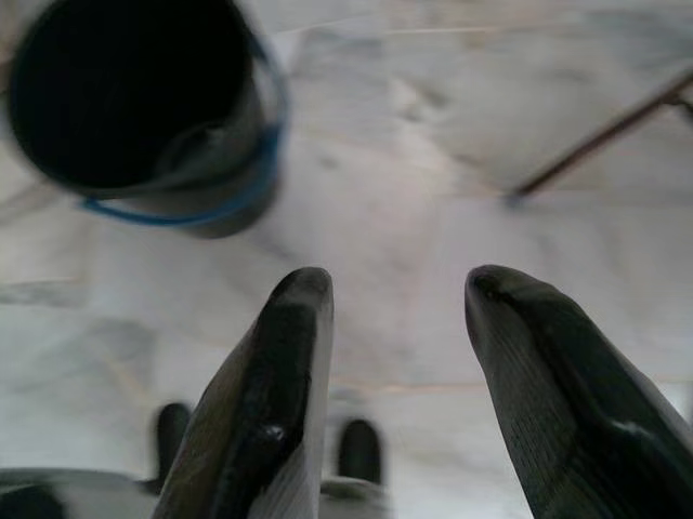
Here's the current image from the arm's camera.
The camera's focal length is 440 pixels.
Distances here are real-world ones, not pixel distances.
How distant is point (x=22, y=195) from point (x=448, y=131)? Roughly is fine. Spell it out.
Seventy-eight centimetres.
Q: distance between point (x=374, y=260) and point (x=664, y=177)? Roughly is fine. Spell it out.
Fifty-four centimetres.
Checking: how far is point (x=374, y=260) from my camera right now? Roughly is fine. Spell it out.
Seventy-one centimetres.
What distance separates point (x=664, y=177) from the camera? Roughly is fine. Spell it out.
Seventy-seven centimetres.
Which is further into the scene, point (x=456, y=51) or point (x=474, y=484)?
Point (x=456, y=51).
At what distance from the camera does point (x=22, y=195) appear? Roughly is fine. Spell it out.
Eighty centimetres.
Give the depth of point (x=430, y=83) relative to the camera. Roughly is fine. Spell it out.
Eighty centimetres.
